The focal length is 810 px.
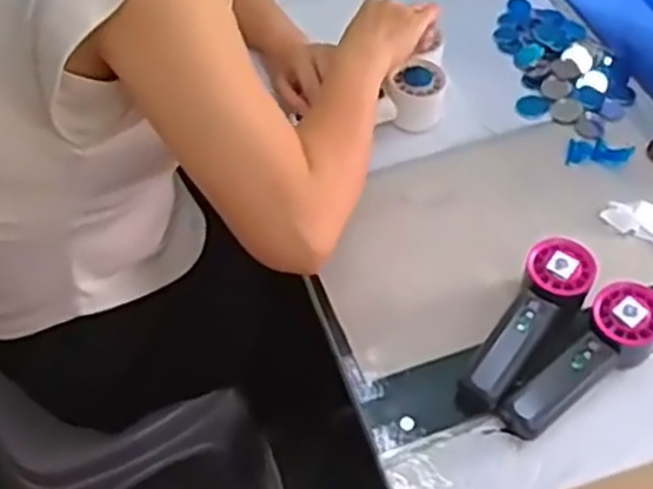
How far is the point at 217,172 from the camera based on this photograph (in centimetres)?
59.9

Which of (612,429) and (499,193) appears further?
(499,193)

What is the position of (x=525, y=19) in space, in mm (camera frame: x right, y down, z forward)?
(233, -265, 941)

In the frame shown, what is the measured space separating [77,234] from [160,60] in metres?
0.210

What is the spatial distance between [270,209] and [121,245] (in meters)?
0.229

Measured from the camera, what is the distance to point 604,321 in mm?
642

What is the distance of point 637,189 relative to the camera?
2.563 ft

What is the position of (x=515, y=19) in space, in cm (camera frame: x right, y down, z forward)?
(22.3, -26.5, 94.4)

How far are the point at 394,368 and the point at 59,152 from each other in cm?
32.6

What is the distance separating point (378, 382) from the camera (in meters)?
0.654

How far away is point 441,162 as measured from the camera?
811 mm

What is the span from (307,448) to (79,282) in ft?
1.788

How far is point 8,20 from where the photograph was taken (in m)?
0.587

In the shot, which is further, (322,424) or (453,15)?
(322,424)

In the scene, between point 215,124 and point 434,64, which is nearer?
point 215,124

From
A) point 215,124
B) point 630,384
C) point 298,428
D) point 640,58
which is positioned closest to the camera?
point 215,124

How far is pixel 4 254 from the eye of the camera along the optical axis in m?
0.722

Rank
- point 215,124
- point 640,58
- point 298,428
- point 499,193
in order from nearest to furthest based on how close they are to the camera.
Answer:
point 215,124
point 499,193
point 640,58
point 298,428

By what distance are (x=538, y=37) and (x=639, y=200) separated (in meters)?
0.251

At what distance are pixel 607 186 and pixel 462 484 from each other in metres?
0.343

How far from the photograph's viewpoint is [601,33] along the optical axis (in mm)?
922

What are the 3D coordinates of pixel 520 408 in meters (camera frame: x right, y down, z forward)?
(0.150, 0.127, 0.618)

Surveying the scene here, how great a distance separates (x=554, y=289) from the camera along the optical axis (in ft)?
2.181
